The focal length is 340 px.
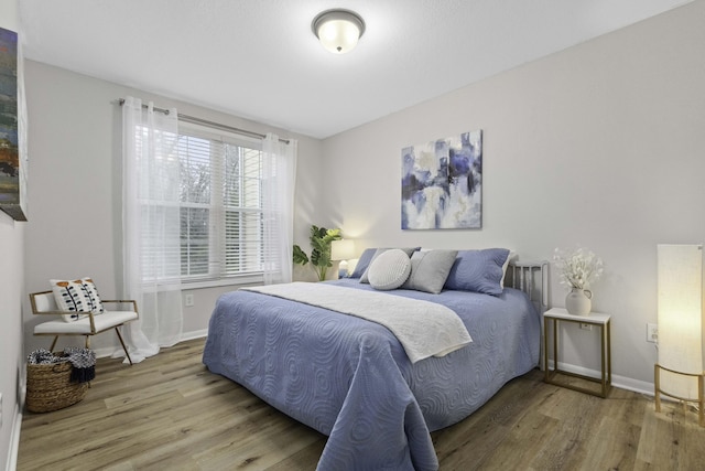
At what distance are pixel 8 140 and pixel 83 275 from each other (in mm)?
2317

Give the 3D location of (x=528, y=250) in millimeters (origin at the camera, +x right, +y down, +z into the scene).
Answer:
(1532, 135, 2934)

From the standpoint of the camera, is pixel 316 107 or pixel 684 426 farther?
pixel 316 107

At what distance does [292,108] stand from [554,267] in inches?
124

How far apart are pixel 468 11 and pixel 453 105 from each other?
48.7 inches

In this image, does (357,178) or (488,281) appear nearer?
(488,281)

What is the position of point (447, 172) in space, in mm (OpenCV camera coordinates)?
(982, -647, 3465)

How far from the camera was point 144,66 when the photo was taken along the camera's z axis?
297 cm

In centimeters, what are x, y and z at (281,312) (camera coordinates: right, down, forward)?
(-45, 49, 213)

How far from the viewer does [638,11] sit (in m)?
2.28

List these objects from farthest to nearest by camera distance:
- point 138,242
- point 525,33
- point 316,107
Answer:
point 316,107 → point 138,242 → point 525,33

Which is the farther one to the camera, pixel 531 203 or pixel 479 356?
pixel 531 203

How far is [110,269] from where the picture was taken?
10.6 ft

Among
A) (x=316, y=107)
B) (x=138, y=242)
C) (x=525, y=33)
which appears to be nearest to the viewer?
(x=525, y=33)

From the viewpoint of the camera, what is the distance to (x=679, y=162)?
7.34 ft

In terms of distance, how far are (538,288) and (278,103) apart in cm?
321

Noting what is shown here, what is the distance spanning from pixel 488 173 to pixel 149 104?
3.40 metres

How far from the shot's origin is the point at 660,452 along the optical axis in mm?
1689

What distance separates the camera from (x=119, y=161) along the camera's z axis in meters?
3.28

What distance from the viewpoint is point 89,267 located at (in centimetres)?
310

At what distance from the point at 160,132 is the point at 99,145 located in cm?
53

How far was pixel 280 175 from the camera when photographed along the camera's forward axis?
4410 mm

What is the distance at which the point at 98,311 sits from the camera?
284 cm
